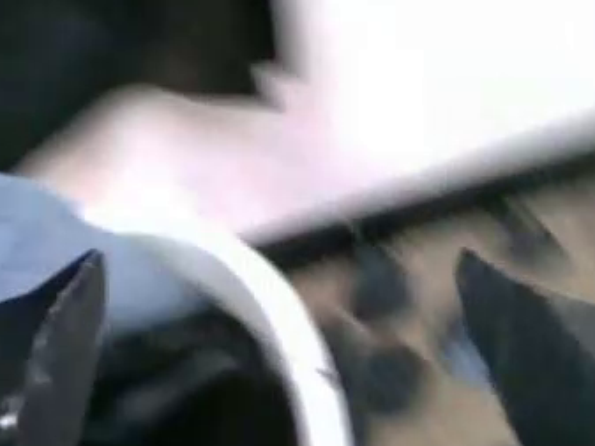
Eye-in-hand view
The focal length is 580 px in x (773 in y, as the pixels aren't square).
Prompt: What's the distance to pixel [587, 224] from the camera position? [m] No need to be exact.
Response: 0.58

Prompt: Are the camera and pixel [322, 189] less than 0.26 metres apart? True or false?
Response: False.

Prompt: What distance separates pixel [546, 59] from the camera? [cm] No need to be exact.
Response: 53

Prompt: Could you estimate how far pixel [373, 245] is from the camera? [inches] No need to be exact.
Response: 24

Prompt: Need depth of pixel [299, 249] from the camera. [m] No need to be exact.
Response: 0.60

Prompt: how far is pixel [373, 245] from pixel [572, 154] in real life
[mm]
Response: 199

